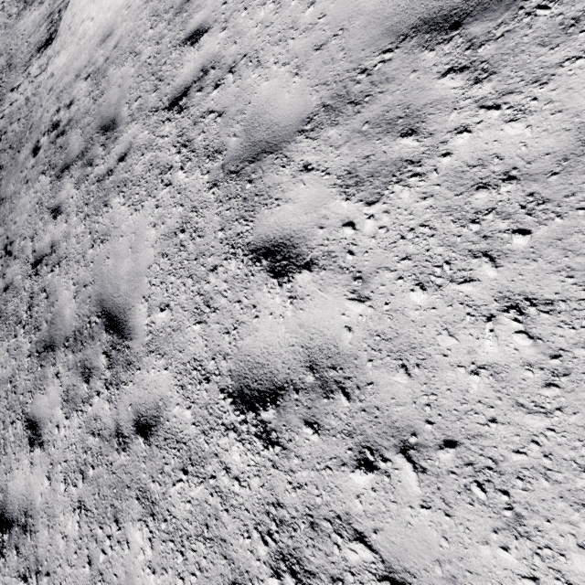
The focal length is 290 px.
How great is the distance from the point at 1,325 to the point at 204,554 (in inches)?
244

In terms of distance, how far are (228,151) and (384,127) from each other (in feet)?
5.51

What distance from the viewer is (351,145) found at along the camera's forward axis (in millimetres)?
2164

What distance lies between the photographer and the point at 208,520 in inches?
83.0

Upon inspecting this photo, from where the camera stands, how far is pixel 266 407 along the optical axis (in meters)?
2.06

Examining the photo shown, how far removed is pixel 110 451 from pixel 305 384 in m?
2.38

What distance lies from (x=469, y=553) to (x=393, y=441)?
0.52 m

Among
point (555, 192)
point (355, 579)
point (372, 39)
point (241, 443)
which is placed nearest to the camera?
point (555, 192)

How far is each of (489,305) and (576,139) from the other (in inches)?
35.2

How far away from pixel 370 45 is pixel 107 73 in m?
6.81

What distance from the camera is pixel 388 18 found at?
225 centimetres

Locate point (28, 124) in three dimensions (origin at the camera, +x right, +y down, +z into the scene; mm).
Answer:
(-10586, -6733, 11742)

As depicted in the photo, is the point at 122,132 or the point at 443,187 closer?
the point at 443,187

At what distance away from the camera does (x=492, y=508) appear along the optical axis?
130cm

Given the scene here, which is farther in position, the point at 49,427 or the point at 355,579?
the point at 49,427

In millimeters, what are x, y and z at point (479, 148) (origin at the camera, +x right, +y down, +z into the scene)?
(1066, -821, 1668)

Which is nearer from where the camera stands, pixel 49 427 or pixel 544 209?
pixel 544 209

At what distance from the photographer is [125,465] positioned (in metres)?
2.76

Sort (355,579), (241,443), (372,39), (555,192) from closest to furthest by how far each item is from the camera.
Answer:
(555,192), (355,579), (241,443), (372,39)

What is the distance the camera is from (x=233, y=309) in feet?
8.04

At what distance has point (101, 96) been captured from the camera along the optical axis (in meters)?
6.15

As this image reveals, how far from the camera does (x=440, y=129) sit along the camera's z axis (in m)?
1.82

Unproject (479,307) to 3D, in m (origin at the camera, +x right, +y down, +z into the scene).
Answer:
(0.96, 0.08, 1.50)
